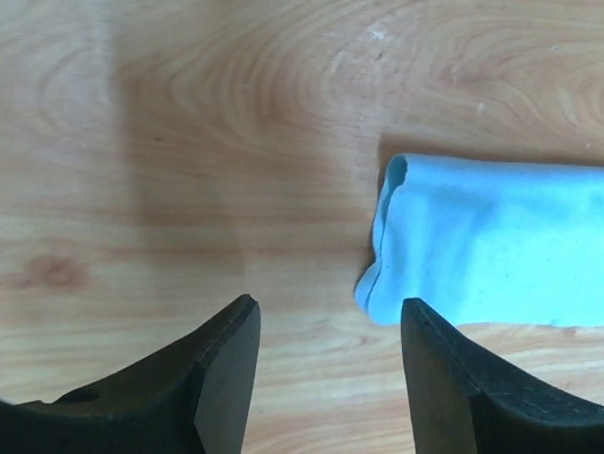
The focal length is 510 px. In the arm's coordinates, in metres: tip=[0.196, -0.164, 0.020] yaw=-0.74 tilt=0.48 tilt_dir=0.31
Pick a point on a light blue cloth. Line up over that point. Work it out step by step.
Light blue cloth: at (516, 242)
Going straight down, the gripper lands at: (319, 278)
Offset right in the image ≈ 0.068 m
Offset up in the image ≈ 0.007 m
Image right, in the arm's axes = (cos(yaw), sin(yaw)) = (cos(-0.74), sin(-0.74)) = (0.738, -0.674)
Image up, in the arm's axes = (-sin(yaw), cos(yaw)) = (0.674, 0.738)
Move = offset right × image right + offset up × image up = 0.068 × (0.738, -0.674) + 0.007 × (0.674, 0.738) = (0.055, -0.041) m
New position = tip + move = (0.196, -0.164) + (0.055, -0.041) = (0.251, -0.205) m
Distance to move = √(0.055² + (-0.041)²) = 0.069 m
Already lined up (within 0.02 m)? 0.069 ≥ 0.02, so no
